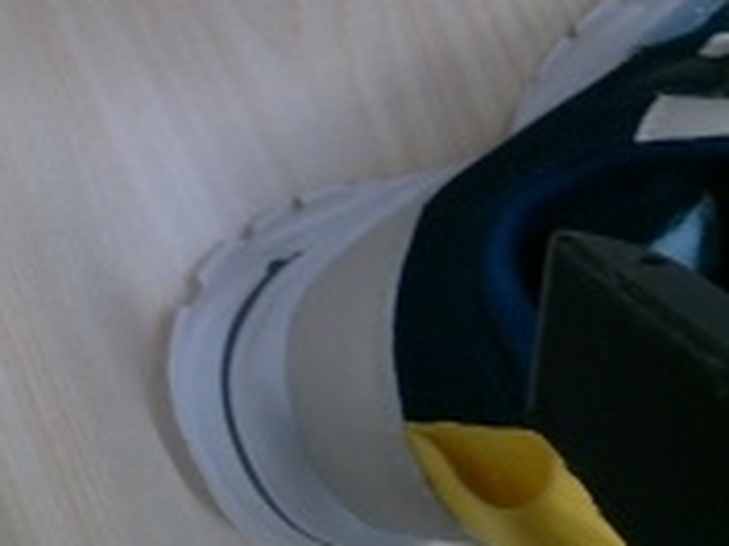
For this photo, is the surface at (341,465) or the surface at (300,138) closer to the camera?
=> The surface at (341,465), it seems.
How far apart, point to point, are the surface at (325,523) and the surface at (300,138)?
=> Roughly 9 centimeters in a straight line.
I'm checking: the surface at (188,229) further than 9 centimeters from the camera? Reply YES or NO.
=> YES
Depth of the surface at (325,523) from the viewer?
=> That's 18 centimeters.
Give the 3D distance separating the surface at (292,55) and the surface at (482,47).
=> I'd say 5 centimeters.
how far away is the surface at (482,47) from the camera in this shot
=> That's 24 centimeters.
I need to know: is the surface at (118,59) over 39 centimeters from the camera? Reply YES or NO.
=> NO
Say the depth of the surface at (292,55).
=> Somewhere near 22 centimeters.
